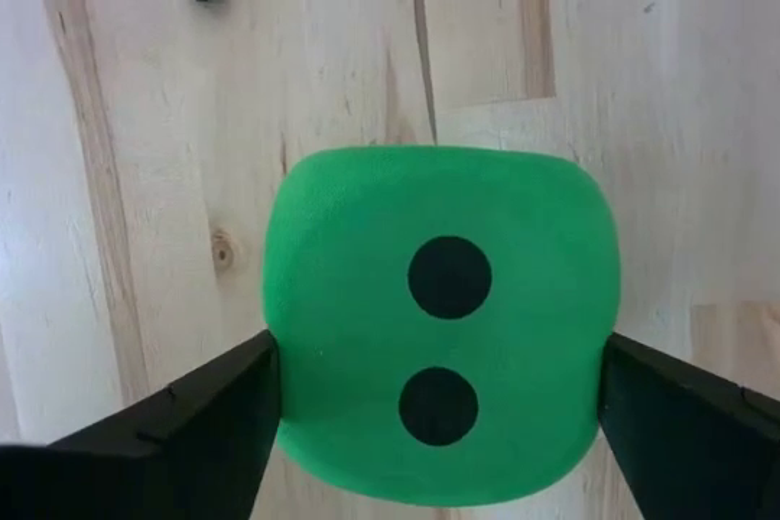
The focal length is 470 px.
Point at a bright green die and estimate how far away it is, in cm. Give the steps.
Location: (435, 318)
Endpoints: (269, 326), (613, 326)
Apparent span = 613 − 269 = 344 px
Physical span ≈ 7.1 cm
Distance from the camera = focal length × physical span / apparent span = 470 × 7.1 / 344 = 9.7 cm
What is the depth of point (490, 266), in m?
0.094
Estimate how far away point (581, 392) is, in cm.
9.6
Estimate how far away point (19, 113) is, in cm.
17.1
